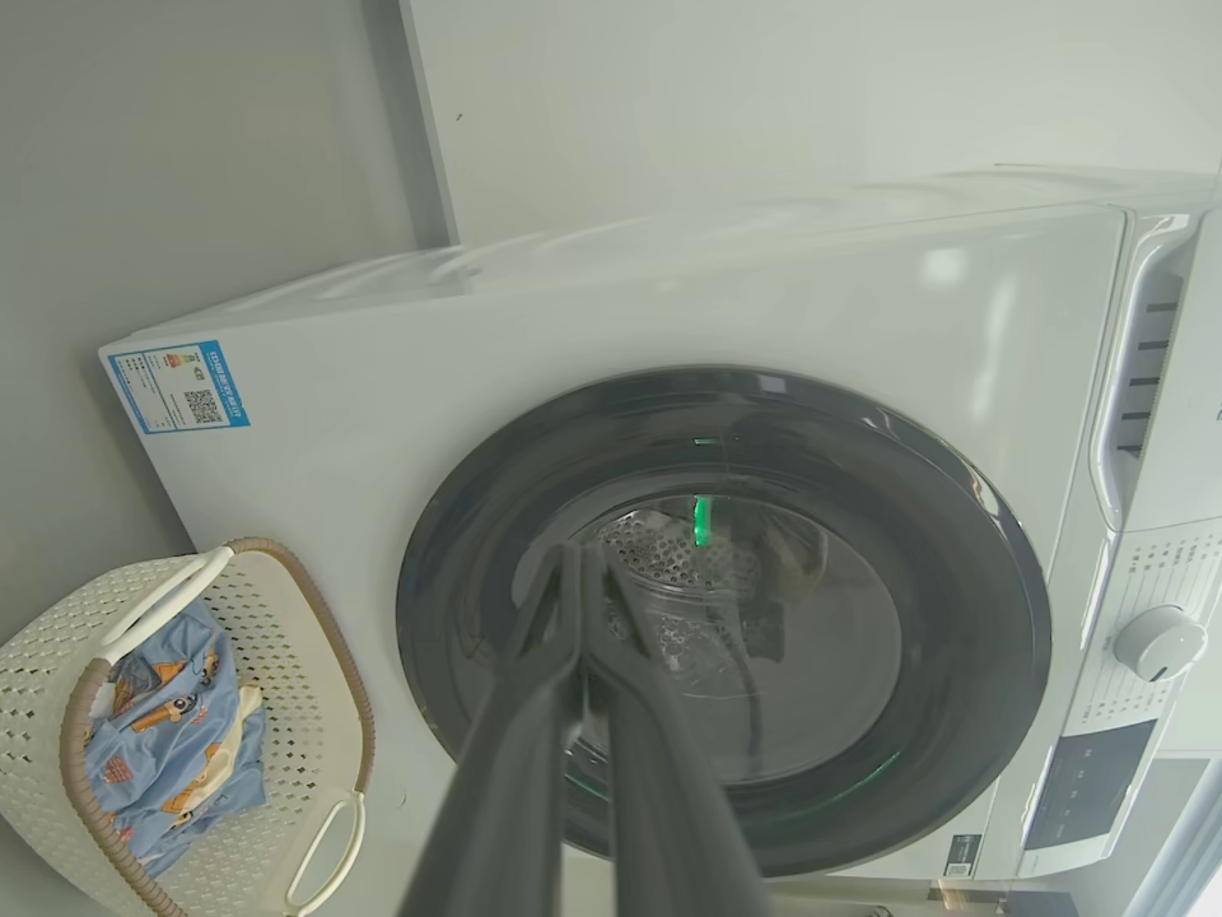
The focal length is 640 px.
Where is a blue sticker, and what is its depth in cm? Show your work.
Location: (175, 377)
Opposite edges: (173, 347), (184, 430)
Span in pixels = √((184 − 173)² + (430 − 347)²) = 84 px
True span ≈ 6.4 cm
Depth = focal length × true span ÷ span in pixels = 640 × 6.4 ÷ 84 = 48.8 cm
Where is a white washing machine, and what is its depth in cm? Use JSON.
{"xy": [892, 405], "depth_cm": 37.6}
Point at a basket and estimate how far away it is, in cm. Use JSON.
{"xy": [27, 696], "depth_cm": 35.4}
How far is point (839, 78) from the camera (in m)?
0.747
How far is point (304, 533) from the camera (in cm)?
50.7
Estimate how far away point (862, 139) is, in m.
0.782
